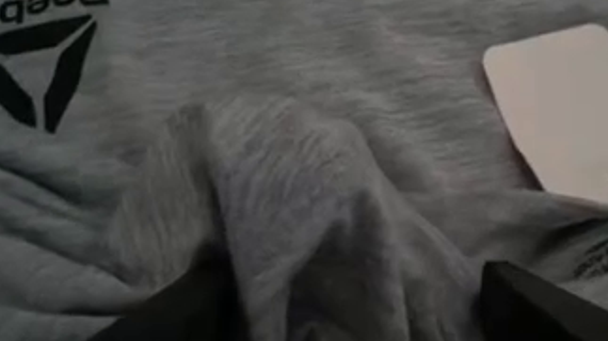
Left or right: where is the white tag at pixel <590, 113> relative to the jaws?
Right.
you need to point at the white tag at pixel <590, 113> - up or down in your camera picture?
Up.
